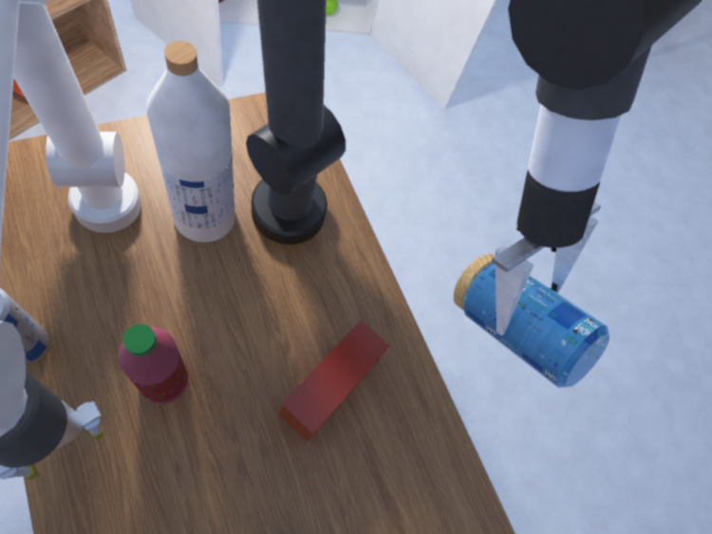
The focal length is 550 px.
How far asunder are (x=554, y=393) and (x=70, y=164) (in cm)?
138.7

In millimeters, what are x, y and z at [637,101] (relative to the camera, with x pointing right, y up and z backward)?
(1102, 646, -2155)

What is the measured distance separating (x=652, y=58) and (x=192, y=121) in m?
2.330

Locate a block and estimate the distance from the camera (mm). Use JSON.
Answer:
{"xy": [332, 380], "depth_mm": 658}

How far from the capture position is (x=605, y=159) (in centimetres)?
40.1

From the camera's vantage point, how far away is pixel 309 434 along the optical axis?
650 millimetres

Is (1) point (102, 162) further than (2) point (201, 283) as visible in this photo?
No

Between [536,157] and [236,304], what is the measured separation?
1.548ft

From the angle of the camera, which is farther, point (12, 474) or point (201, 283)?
point (201, 283)

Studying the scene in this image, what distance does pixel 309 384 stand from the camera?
651 millimetres

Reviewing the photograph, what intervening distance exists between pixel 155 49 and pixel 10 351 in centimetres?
175.3

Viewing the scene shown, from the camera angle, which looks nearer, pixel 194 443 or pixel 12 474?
pixel 12 474

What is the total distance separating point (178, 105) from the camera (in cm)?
55.3

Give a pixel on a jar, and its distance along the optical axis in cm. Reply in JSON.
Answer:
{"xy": [535, 324], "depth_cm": 50.5}

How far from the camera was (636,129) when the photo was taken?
208.9 centimetres

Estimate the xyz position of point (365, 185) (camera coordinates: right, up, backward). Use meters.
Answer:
(0.032, 0.263, -1.766)

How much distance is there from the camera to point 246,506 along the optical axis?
25.47 inches

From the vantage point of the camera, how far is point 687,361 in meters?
1.694

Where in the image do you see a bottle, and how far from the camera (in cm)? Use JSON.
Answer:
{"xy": [153, 363], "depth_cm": 55.9}

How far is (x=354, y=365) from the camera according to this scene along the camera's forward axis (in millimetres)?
671
